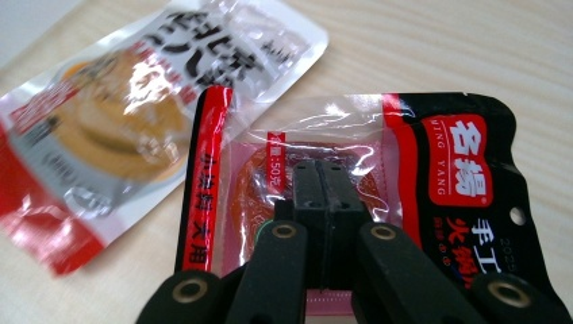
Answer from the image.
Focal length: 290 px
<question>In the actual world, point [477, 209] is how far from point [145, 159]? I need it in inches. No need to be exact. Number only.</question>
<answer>6</answer>
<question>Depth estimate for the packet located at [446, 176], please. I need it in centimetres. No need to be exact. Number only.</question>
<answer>12</answer>
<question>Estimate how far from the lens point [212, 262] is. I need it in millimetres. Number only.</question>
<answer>96</answer>
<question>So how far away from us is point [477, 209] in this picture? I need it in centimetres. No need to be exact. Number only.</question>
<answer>12</answer>
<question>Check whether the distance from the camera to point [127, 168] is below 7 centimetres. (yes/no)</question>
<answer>no</answer>
